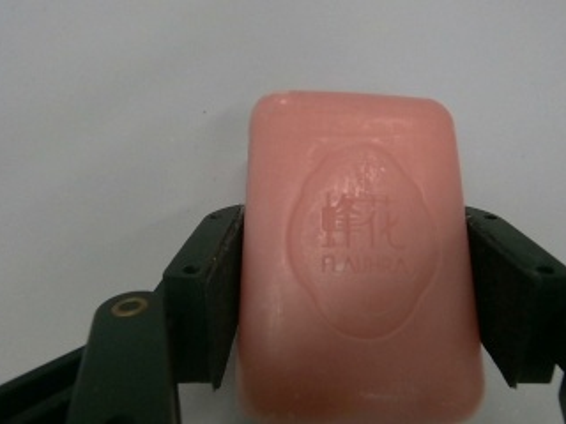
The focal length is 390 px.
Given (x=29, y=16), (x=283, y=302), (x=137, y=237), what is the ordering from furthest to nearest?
(x=29, y=16) → (x=137, y=237) → (x=283, y=302)

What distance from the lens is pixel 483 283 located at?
7.9 cm

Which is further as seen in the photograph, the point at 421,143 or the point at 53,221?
the point at 53,221

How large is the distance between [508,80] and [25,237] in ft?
0.530

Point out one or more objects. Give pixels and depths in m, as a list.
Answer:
- white table sheet (66,113): 0.124 m

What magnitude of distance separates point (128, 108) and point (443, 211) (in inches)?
3.92

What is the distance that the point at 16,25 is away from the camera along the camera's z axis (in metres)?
0.133

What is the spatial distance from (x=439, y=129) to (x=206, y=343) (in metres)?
0.069

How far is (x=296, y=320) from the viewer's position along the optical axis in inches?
3.04

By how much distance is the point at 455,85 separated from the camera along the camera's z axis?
5.05 inches

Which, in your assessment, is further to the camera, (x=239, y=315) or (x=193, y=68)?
(x=193, y=68)

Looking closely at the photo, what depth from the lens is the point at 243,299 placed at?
8.2 centimetres

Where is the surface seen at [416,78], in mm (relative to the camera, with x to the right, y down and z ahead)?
(46, -46, 129)

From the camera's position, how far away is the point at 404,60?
0.131 meters

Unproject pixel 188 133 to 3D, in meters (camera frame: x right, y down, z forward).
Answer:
(-0.029, -0.025, 0.122)

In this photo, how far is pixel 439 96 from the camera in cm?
12.7

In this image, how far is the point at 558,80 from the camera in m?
0.129

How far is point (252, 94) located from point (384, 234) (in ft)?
0.232
